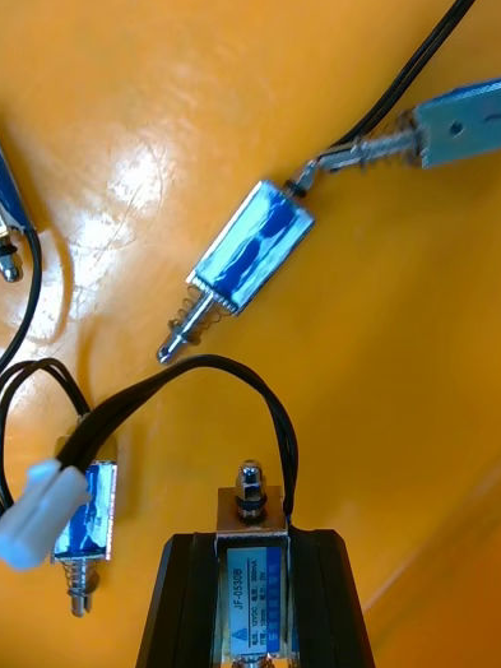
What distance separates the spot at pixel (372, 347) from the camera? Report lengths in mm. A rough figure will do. 133
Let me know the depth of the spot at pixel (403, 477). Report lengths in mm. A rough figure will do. 143
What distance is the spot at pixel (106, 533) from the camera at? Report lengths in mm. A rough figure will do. 134
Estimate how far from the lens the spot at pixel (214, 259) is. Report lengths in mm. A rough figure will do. 115
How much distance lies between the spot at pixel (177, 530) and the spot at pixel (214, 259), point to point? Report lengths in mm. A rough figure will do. 83
